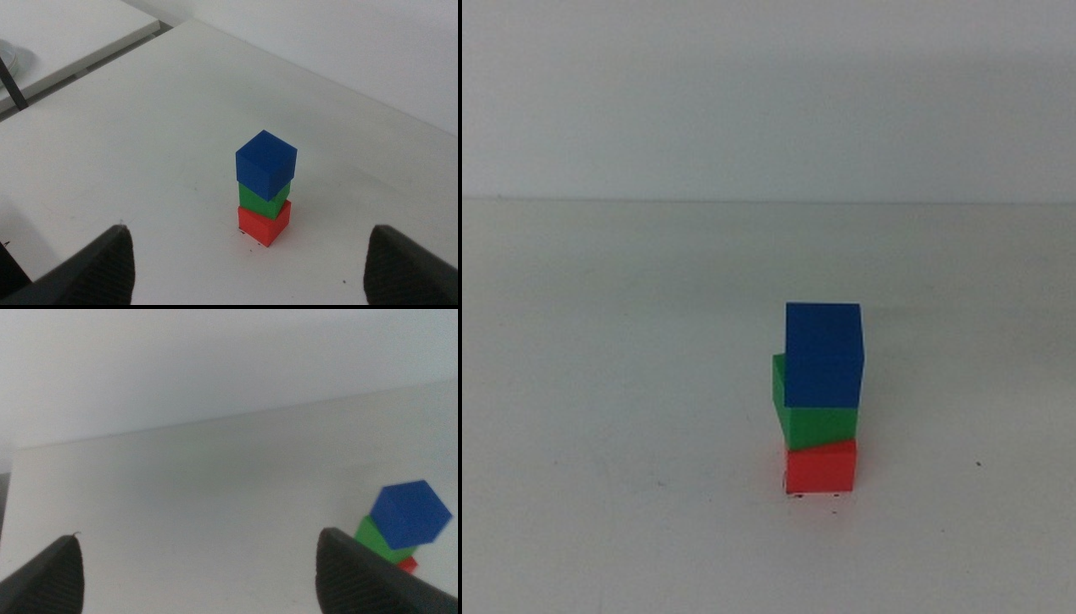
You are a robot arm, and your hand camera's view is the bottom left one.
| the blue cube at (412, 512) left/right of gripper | Right |
